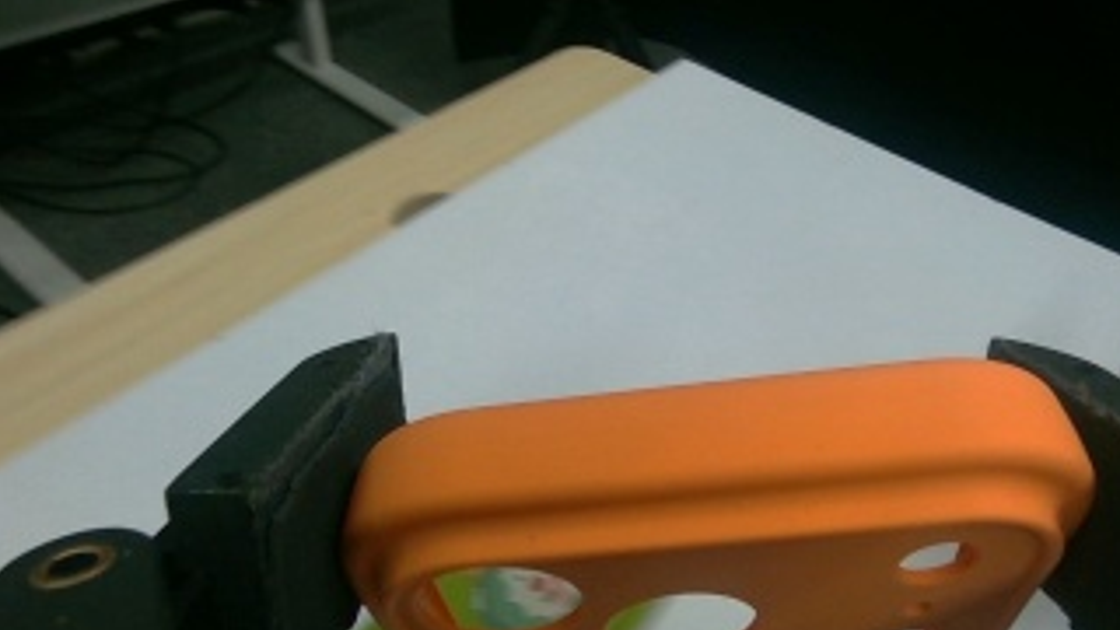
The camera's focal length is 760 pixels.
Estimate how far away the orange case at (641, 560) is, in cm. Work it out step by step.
True size ≈ 6.9 cm
Edges: (348, 568), (1058, 551)
Apparent size = √((1058 − 348)² + (568 − 551)²) = 710 px
Depth = focal length × true size ÷ apparent size = 760 × 6.9 ÷ 710 = 7.4 cm
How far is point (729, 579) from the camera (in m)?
0.074
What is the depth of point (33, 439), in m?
0.335
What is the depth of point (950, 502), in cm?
6.9
